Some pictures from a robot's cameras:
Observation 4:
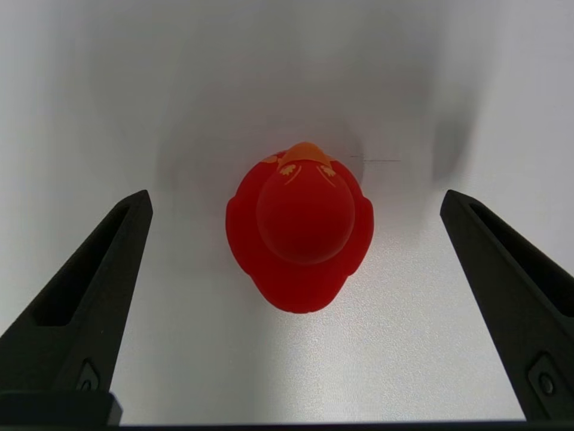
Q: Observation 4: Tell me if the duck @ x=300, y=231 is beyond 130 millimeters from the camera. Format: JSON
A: {"value": false}
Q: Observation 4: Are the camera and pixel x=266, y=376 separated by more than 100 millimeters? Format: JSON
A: {"value": true}
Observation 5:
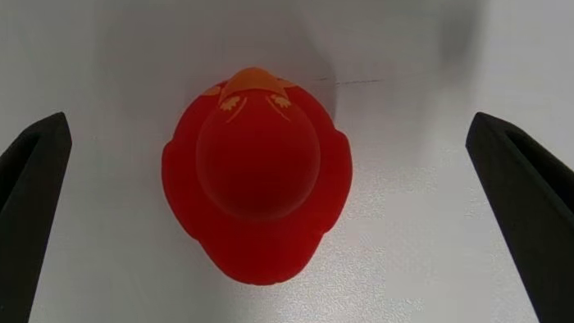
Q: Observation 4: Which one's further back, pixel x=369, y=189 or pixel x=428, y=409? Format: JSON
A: {"value": "pixel x=428, y=409"}
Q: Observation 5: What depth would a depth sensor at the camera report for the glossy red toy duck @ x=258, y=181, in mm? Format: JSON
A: {"value_mm": 108}
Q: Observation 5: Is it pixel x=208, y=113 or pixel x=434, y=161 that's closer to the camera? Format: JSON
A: {"value": "pixel x=208, y=113"}
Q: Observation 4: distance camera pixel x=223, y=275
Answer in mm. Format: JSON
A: {"value_mm": 142}
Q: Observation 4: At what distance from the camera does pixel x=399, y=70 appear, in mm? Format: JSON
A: {"value_mm": 129}
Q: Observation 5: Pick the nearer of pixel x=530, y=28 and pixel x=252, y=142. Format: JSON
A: {"value": "pixel x=252, y=142"}
